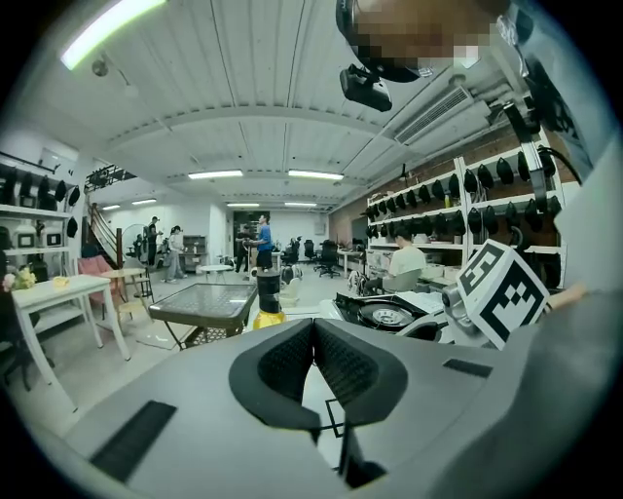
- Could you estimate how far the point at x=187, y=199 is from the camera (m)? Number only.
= 3.70
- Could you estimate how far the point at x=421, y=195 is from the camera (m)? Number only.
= 1.66
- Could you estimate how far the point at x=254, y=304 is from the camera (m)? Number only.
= 2.30
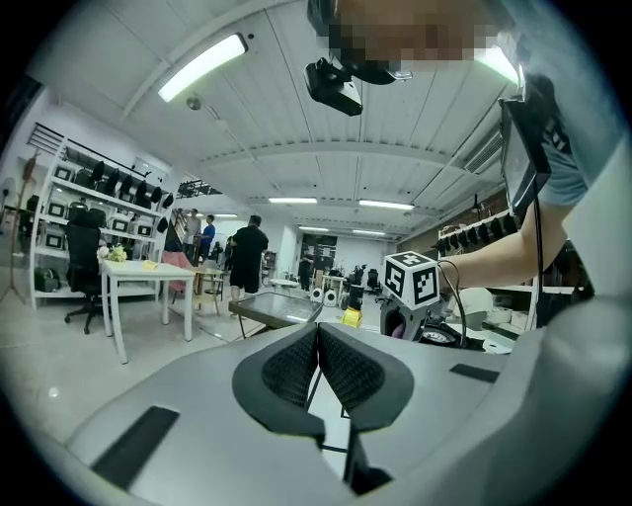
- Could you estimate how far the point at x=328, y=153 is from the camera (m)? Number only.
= 2.05
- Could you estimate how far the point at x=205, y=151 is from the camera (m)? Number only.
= 2.30
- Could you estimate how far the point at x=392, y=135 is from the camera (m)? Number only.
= 1.67
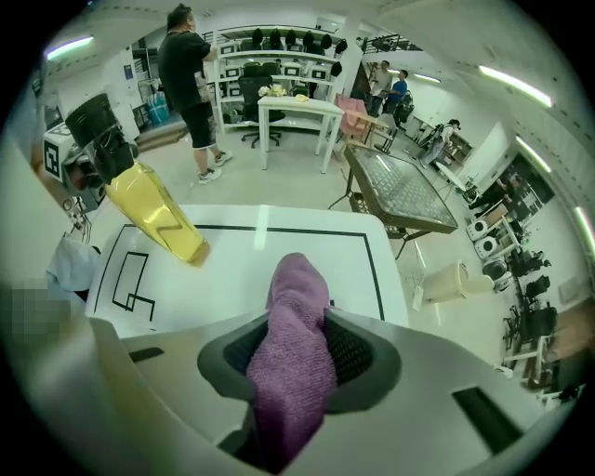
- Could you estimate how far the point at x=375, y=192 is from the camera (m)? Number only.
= 0.54
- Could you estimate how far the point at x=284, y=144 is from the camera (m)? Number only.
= 2.02
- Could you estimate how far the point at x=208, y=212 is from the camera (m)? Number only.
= 0.22
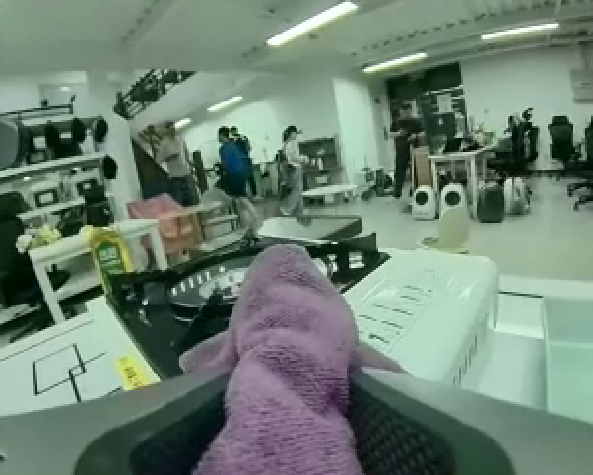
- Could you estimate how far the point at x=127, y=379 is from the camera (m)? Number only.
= 0.16
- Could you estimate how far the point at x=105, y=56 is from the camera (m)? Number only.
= 3.00
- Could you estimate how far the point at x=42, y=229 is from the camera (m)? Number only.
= 1.65
